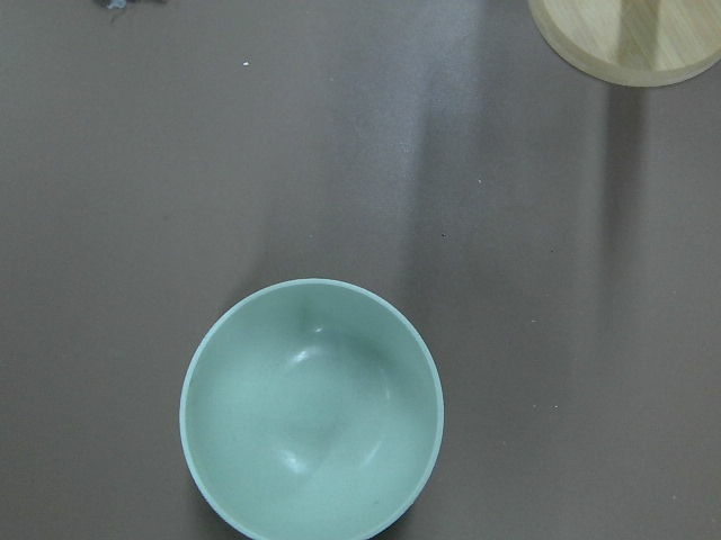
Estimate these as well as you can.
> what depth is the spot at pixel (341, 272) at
33.6 cm
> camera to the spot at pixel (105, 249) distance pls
34.5 cm
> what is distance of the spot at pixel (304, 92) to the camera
36.1 cm
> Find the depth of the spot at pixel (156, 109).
36.3 cm
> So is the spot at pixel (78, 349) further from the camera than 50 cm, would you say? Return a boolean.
false
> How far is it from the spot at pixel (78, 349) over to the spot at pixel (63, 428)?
4.9 cm
